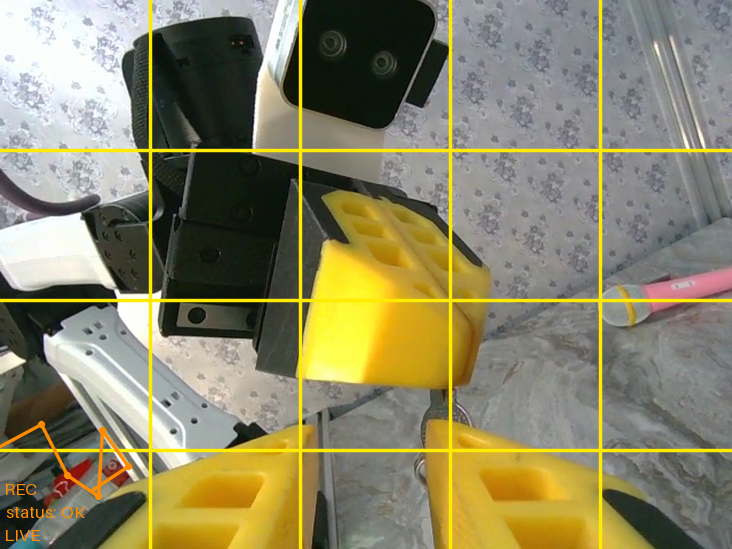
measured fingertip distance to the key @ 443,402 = 1.9 centimeters
